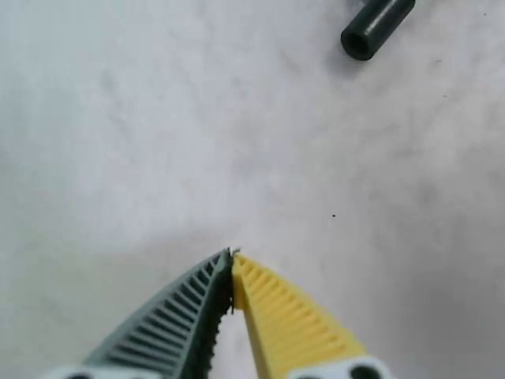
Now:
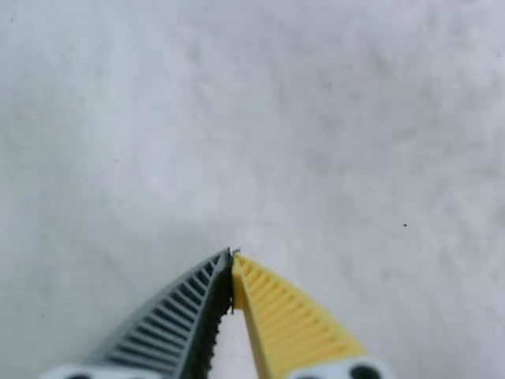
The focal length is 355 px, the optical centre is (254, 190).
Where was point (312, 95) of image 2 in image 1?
[230, 106]
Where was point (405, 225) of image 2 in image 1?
[335, 215]
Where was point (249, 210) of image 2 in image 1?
[184, 227]
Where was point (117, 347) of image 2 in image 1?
on the gripper
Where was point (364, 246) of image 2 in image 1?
[299, 242]
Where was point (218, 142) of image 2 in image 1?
[145, 166]
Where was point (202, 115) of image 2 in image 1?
[125, 143]
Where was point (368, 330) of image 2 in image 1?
hidden
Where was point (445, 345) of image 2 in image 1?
[391, 324]
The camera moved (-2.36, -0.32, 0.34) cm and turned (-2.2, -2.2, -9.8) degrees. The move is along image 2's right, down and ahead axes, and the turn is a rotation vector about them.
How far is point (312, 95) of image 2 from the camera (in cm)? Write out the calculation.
Same point in image 1: (230, 106)
Lens distortion: small
Without the rotation = (230, 106) rotated by (2.2, 2.2, 9.8) degrees = (259, 90)
Disparity in x = 259 - 312 = -53 px
Pixels from centre = 259 - 254 = 5 px
Depth = (focal length * move right - pixels from centre * move ahead) / disparity = (355 * (-2.36) - 5 * 0.34) / (-53) = (-837.8 - 1.7) / (-53) = -839.5 / (-53) = 15.8 cm
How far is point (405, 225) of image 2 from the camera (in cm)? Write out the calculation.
Same point in image 1: (335, 215)
Lens distortion: small
Without the rotation = (335, 215) rotated by (2.2, 2.2, 9.8) degrees = (345, 216)
Disparity in x = 345 - 405 = -60 px
Pixels from centre = 345 - 254 = 91 px
Depth = (focal length * move right - pixels from centre * move ahead) / disparity = (355 * (-2.36) - 91 * 0.34) / (-60) = (-837.8 - 30.94) / (-60) = -868.74 / (-60) = 14.5 cm
